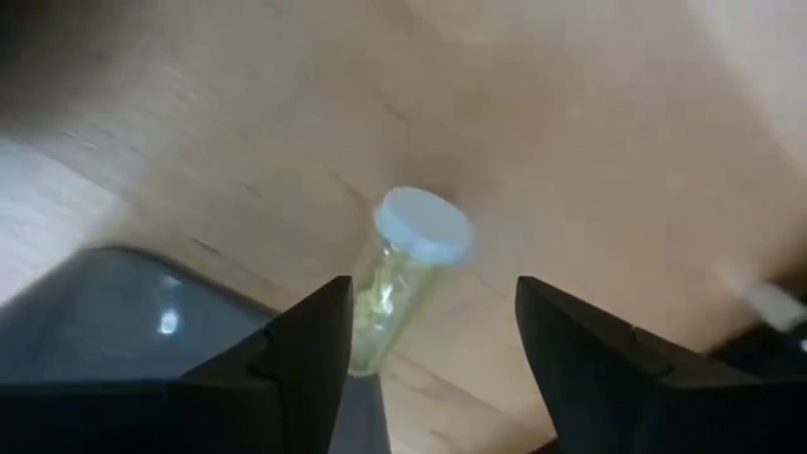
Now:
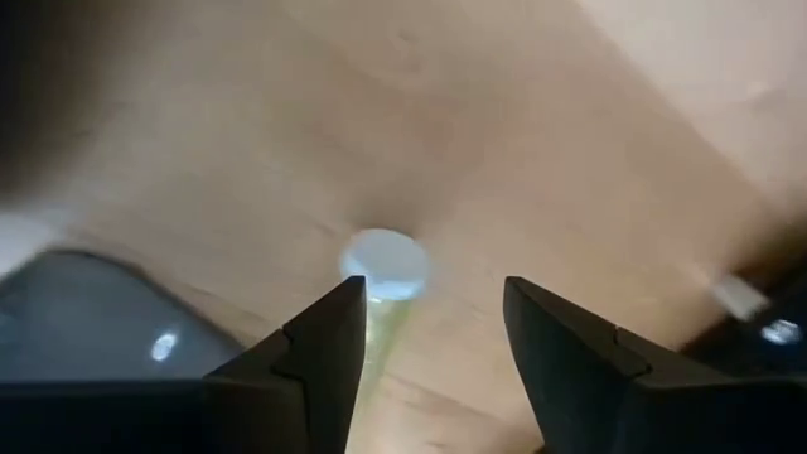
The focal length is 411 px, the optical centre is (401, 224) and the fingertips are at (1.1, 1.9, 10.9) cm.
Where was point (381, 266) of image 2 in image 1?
[420, 226]
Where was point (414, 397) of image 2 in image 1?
[421, 382]
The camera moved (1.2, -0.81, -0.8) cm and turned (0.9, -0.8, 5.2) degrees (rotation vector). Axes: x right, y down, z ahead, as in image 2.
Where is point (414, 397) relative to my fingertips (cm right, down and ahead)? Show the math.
In image 1: (421, 382)
Lens distortion: small
Corrected for the turn = (421, 382) rotated by (-0.9, 0.8, -5.2) degrees = (442, 387)
Parallax in x = 442 - 414 = 28 px
Pixels from centre = 442 - 401 = 41 px
Depth = (focal length × move right - pixels from centre × move ahead) / parallax = (411 × 1.2 - 41 × (-0.8)) / 28 = (493.2 - (-32.8)) / 28 = 526 / 28 = 18.8 cm
Right of the camera = (x - centre x) × depth / focal length = (414 - 401) × 18.8 / 411 = 0.6 cm
Down from the camera = (y - centre y) × depth / focal length = (397 - 224) × 18.8 / 411 = 7.9 cm
Offset = (right, down, depth) - fingertips = (0.6, 7.9, 18.8) - (1.1, 1.9, 10.9) = (-0.5, 6.0, 7.9) cm
Is that point where the fingertips would close? no
